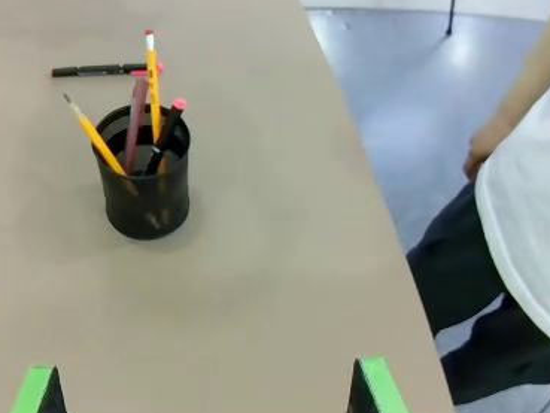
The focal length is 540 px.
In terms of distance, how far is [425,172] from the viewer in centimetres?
189.2

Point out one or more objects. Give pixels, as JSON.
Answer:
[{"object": "black mesh pen holder", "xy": [137, 173]}]

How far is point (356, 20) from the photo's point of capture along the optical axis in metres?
2.361

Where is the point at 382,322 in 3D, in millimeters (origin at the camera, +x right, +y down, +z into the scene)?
(100, 105, 483)

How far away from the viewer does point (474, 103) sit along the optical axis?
2.152 m

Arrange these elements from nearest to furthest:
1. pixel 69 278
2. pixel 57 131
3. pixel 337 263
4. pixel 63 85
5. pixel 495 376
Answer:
pixel 69 278 < pixel 337 263 < pixel 57 131 < pixel 63 85 < pixel 495 376

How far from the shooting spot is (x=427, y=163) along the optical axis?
1.916 meters

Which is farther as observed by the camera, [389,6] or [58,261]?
[389,6]

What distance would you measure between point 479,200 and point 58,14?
0.630 metres

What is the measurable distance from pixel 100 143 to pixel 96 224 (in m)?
0.106

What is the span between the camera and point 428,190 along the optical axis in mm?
1848

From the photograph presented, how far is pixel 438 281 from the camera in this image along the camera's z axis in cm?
84.5

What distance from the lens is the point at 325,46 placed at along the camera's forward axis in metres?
2.207

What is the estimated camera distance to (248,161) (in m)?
0.565

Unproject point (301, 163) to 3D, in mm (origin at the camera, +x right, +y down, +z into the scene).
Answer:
(29, -46, 575)

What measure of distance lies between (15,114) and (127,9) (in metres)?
0.229

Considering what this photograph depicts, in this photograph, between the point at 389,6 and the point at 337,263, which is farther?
the point at 389,6

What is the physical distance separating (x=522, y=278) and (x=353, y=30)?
1864 mm
